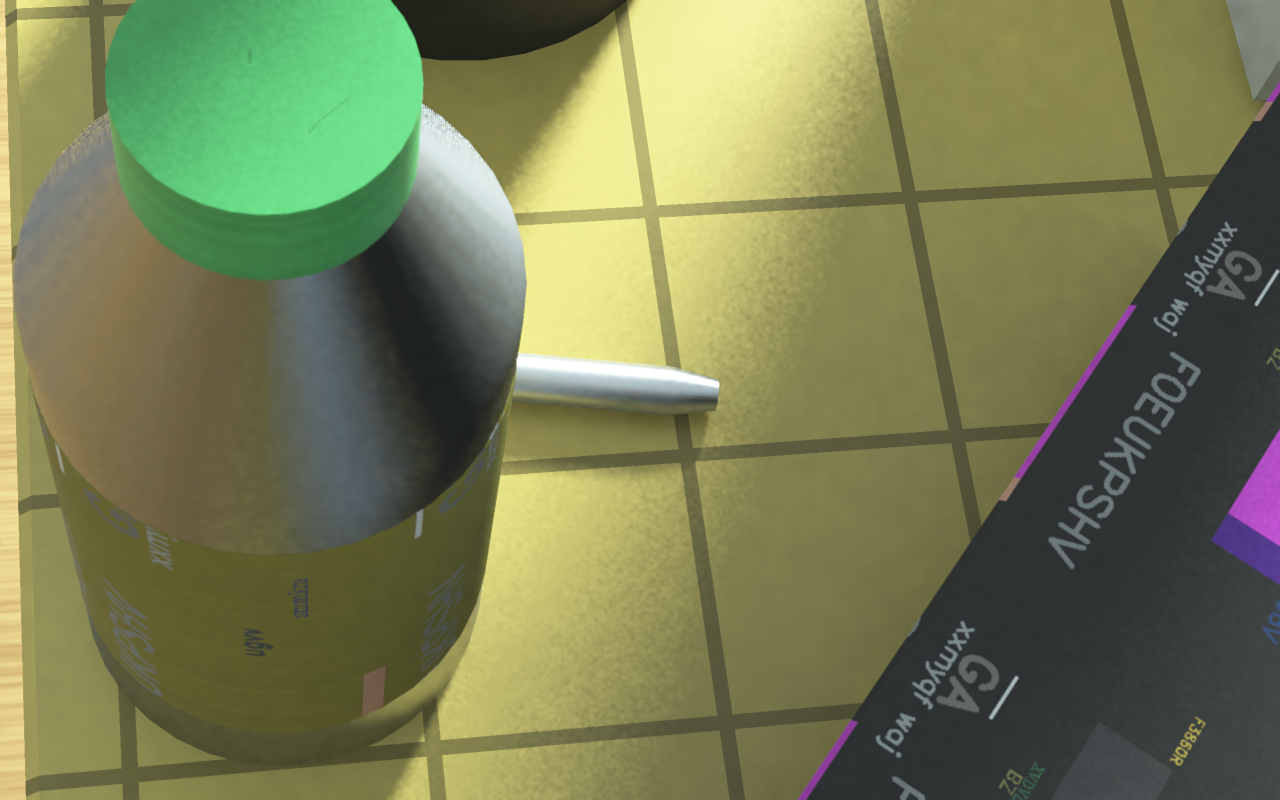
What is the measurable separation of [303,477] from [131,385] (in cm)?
2.0

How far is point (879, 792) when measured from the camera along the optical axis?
11.25 inches

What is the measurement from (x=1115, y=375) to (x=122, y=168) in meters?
0.131

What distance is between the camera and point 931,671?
0.293 m

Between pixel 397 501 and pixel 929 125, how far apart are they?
15.8 cm

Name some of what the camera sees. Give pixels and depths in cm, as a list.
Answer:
- plug (612, 385): 36.8 cm

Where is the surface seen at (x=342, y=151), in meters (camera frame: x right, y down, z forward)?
(-0.028, -0.023, 0.237)

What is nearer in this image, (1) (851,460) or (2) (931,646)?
(2) (931,646)

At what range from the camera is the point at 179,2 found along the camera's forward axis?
0.793ft

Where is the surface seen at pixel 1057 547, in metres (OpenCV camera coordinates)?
(0.050, 0.018, 0.301)

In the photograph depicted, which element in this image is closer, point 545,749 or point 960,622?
point 960,622

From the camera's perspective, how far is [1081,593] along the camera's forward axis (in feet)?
0.982

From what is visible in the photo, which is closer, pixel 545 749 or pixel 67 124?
pixel 545 749

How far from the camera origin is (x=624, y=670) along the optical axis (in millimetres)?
356

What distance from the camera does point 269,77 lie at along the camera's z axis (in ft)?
0.785

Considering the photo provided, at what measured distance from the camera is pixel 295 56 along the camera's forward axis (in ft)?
0.789

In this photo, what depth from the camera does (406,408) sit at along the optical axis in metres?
0.263
